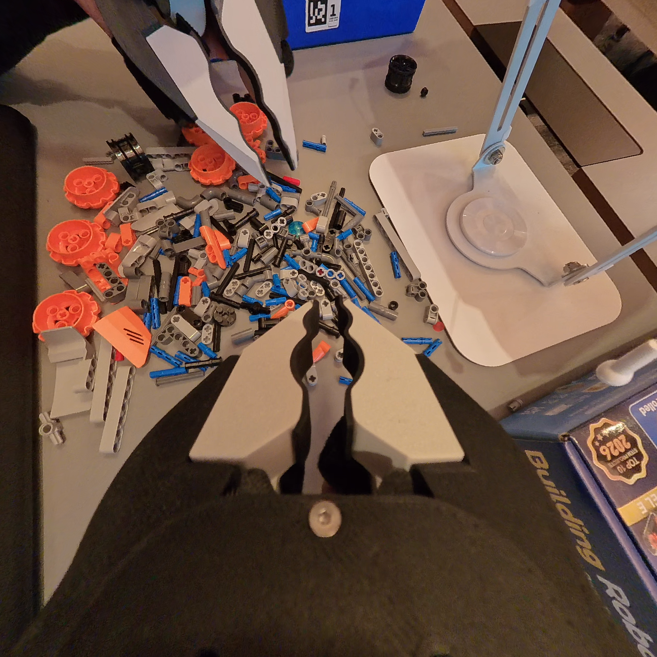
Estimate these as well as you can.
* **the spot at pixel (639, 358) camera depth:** 10.2cm
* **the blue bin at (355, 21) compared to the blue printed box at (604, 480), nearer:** the blue printed box
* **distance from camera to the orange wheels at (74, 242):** 20.8cm
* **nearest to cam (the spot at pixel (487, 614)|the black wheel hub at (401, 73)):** the spot at pixel (487, 614)
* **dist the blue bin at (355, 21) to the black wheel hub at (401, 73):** 9.5cm
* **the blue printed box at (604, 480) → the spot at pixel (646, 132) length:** 43.3cm
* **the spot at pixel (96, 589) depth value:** 4.4cm
